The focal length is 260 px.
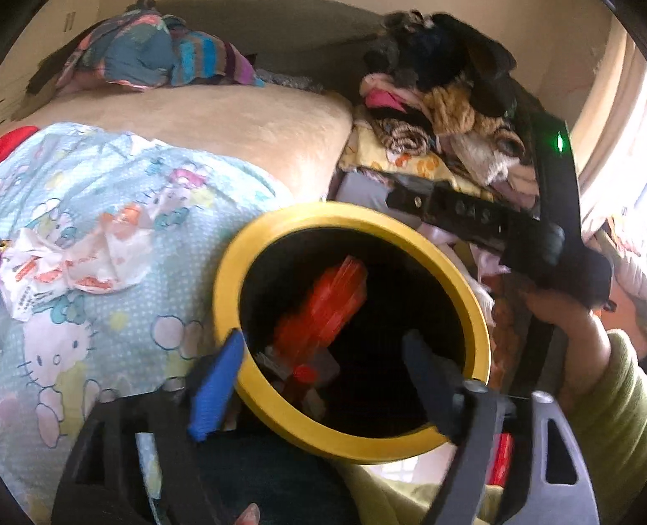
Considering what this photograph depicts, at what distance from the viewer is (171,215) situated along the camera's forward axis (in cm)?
22.6

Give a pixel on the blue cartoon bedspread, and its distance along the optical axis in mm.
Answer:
(118, 193), 220 mm

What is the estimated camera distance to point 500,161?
0.681 meters

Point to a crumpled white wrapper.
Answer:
(75, 263)

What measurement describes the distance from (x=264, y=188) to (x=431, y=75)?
2.543 ft

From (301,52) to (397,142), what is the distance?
0.865 m

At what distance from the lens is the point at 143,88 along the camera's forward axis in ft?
1.957

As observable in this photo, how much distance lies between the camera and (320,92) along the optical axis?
1073 mm

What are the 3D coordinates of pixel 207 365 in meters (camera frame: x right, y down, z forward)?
(-0.042, 0.037, 0.081)

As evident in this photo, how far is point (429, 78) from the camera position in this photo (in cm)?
66.3

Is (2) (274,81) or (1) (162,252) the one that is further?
(2) (274,81)

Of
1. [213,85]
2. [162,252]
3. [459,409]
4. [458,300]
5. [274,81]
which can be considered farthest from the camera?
[274,81]

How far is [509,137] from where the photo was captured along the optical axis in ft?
2.082

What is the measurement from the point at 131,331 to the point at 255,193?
0.230 meters

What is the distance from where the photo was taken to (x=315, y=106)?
790 millimetres

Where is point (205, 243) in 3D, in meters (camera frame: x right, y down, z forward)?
(-0.107, -0.017, 0.217)

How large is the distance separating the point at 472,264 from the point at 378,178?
47.6 cm

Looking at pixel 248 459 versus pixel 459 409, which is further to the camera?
pixel 248 459

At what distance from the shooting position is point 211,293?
7.66 inches
